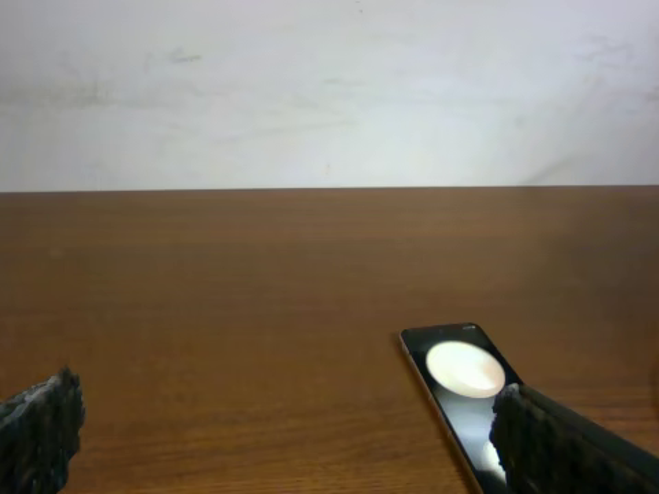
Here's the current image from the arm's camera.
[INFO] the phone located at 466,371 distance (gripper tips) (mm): 270
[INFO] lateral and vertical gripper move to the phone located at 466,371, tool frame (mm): 125 right, then 154 down
